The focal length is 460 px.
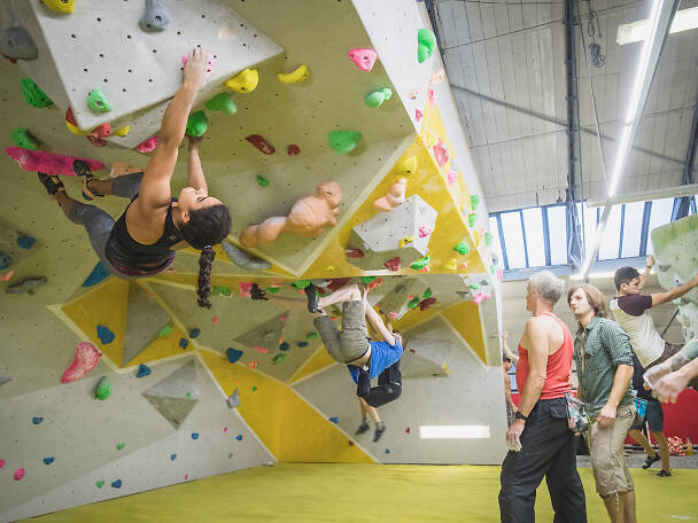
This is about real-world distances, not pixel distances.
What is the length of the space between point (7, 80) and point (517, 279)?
10.3 metres

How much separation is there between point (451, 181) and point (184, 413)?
372 cm

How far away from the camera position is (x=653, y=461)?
16.9 ft

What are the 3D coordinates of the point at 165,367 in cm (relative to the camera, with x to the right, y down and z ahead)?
(-193, 112, 480)

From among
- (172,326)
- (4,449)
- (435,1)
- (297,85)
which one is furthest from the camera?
(435,1)

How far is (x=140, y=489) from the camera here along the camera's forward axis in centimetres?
436

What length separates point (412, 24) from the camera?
266 cm

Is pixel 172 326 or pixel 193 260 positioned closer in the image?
pixel 193 260

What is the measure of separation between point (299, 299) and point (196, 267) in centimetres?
93

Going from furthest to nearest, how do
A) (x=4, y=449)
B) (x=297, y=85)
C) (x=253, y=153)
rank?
(x=4, y=449) > (x=253, y=153) > (x=297, y=85)

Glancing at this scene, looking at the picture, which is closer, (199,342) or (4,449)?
(4,449)

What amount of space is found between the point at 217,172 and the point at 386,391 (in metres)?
2.31

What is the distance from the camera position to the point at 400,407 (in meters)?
6.55

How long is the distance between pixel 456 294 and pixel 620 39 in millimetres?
3226

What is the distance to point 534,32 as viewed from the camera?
6074mm

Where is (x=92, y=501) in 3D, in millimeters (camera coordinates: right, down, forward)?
(-2204, 2071, 3889)

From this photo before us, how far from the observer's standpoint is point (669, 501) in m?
3.27

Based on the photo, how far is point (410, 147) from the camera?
111 inches

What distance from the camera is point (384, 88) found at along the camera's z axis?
2322 mm

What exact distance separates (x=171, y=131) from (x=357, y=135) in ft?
4.12

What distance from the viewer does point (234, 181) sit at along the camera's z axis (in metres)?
2.95

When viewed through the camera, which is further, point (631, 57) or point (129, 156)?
point (631, 57)

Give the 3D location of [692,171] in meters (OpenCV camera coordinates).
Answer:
(5.95, -1.55, 7.83)
